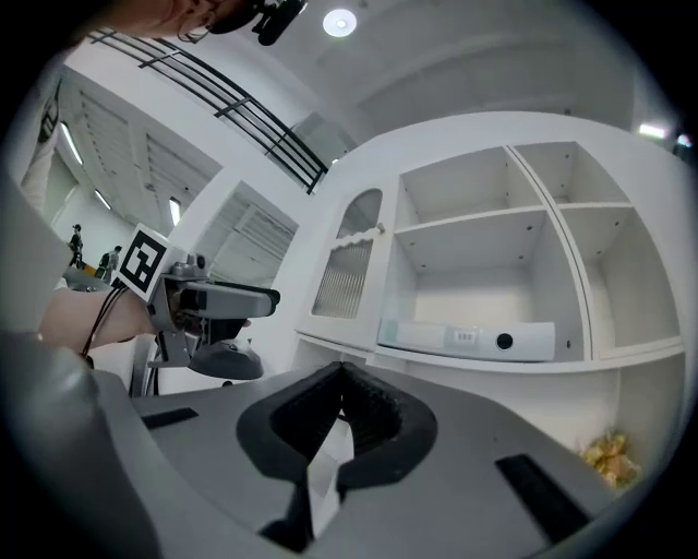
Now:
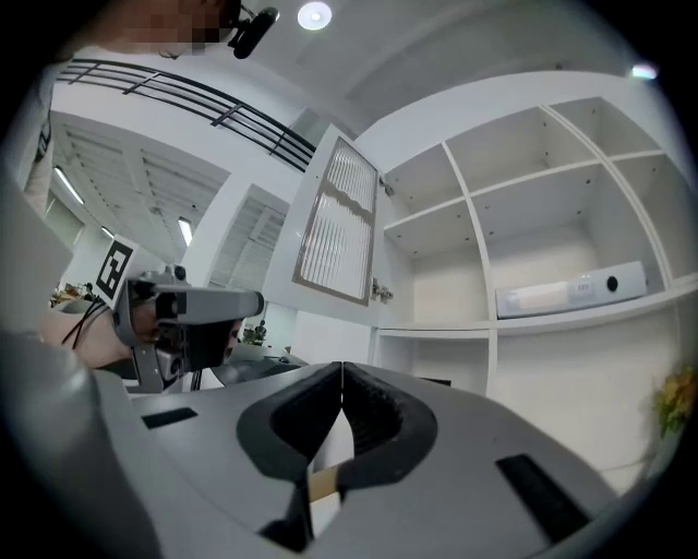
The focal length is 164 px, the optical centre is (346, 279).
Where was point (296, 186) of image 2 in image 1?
[285, 189]
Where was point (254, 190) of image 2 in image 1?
[242, 186]
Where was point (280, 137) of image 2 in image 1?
[281, 137]
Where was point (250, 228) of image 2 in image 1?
[236, 219]
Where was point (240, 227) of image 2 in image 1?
[227, 217]
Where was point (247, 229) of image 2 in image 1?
[232, 219]
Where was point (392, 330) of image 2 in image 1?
[308, 336]
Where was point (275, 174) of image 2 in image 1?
[266, 174]
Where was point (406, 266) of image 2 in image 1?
[347, 284]
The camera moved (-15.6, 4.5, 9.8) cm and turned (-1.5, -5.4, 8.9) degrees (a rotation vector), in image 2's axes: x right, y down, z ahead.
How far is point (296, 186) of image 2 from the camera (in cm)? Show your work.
Same point in image 1: (285, 189)
Lens distortion: too large to triangulate
Estimated depth ≈ 158.2 cm
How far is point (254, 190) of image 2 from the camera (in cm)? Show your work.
Same point in image 1: (242, 186)
Lens distortion: too large to triangulate
Estimated depth ≈ 132.4 cm
